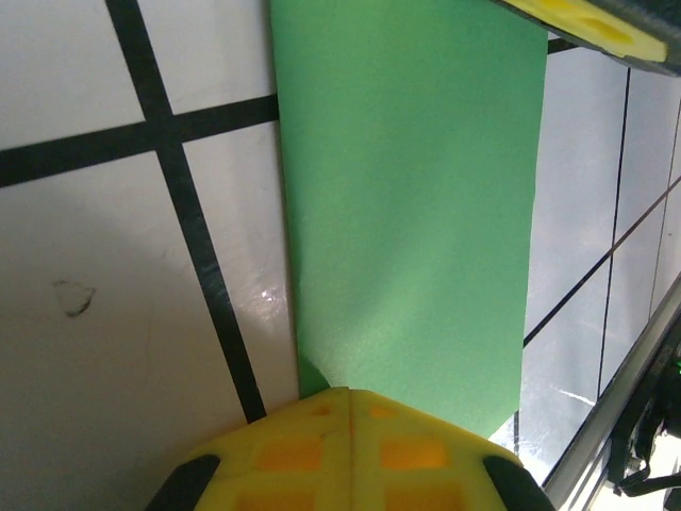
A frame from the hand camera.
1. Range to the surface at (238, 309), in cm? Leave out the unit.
7
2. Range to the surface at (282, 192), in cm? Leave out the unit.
7
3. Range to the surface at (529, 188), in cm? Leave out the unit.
14
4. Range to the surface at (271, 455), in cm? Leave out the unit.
7
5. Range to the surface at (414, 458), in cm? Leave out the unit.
7
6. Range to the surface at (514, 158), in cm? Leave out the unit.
13
